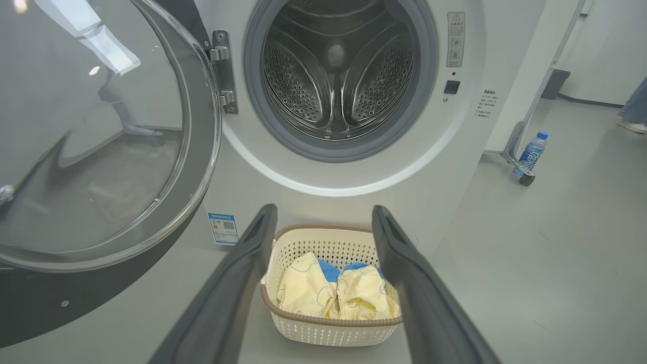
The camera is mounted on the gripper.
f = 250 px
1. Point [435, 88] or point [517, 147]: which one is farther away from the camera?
Point [517, 147].
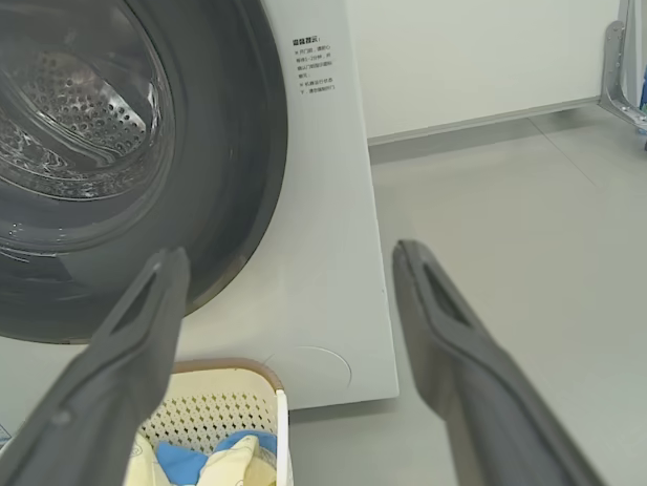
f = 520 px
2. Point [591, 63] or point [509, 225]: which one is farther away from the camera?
Point [591, 63].
